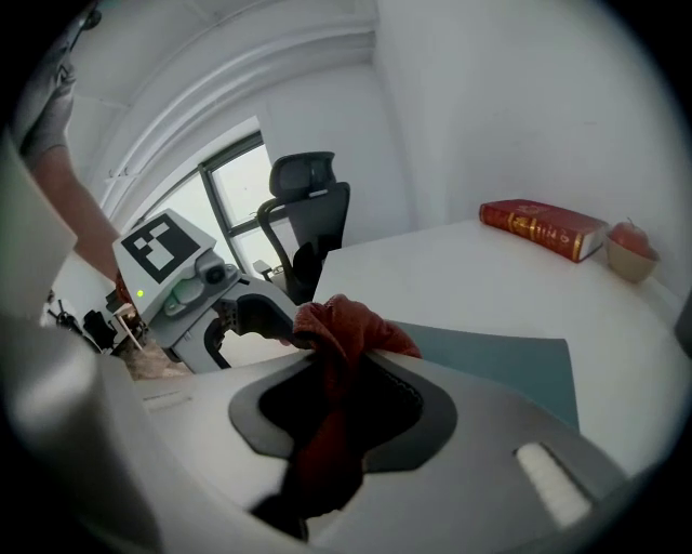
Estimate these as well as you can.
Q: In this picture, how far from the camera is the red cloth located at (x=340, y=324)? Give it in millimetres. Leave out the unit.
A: 102
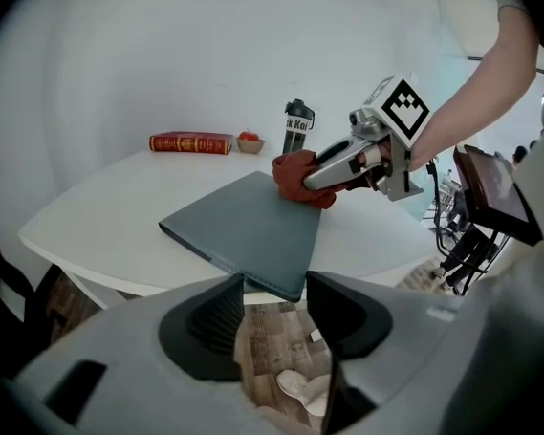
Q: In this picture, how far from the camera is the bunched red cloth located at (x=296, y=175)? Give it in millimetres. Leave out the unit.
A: 192
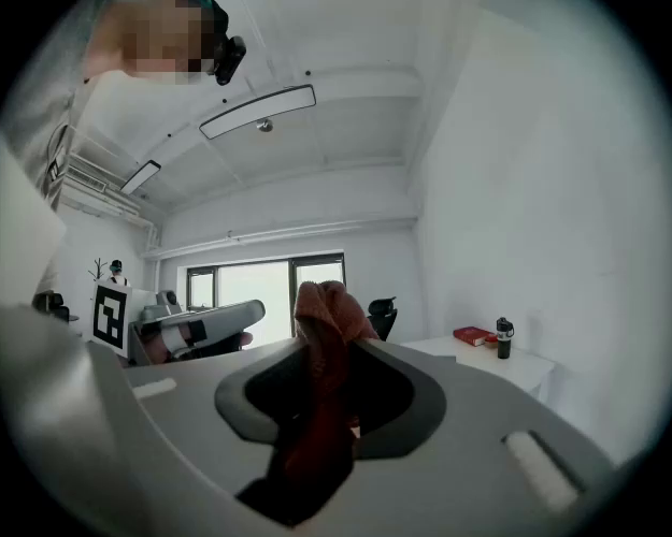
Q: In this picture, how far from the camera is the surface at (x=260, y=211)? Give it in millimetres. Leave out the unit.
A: 2423
